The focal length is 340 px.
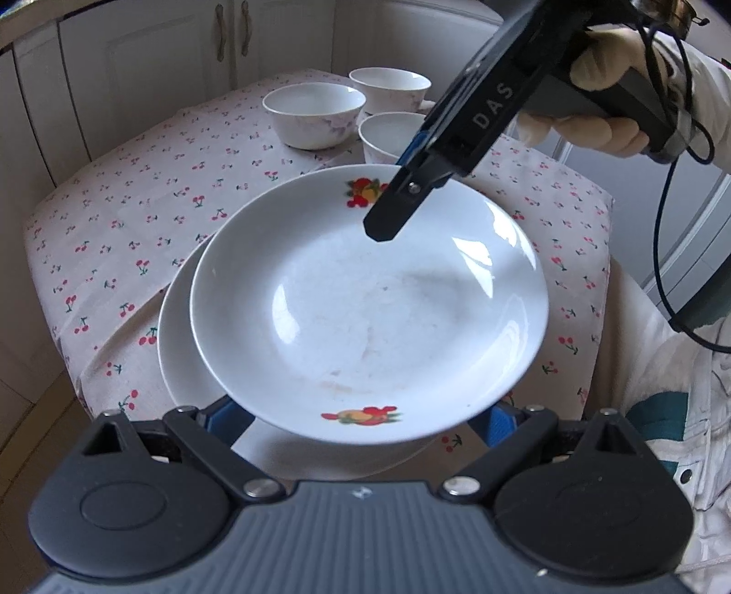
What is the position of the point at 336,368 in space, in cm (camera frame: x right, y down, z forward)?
(-1.1, 2.8, 15.3)

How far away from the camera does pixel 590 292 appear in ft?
0.84

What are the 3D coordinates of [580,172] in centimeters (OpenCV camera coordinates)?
(55.7, -34.3, 68.5)

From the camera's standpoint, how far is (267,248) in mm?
182

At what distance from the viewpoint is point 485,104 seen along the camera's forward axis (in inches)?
3.98

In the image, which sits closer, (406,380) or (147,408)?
(406,380)

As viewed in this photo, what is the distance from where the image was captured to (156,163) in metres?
0.32

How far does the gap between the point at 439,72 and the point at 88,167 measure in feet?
2.70

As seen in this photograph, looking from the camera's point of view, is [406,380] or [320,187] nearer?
[406,380]

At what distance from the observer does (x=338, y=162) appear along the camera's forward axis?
0.32 m

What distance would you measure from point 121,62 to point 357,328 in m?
0.66

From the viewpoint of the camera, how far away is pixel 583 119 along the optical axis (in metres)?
0.13

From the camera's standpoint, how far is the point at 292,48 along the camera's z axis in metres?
0.70

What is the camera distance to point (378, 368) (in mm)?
154

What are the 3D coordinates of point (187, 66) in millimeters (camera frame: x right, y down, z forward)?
(-362, -500, 505)

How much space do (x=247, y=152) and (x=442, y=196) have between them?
0.25 meters

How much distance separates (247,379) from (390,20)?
967 mm

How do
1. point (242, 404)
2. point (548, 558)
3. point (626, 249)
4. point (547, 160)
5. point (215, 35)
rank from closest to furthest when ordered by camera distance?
point (548, 558)
point (242, 404)
point (547, 160)
point (215, 35)
point (626, 249)

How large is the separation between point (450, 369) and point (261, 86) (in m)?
0.55

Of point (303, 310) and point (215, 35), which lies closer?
point (303, 310)

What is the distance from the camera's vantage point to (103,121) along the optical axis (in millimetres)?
422

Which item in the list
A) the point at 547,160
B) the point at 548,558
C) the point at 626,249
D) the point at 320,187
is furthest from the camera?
the point at 626,249

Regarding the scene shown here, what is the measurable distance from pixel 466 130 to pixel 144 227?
0.903 feet
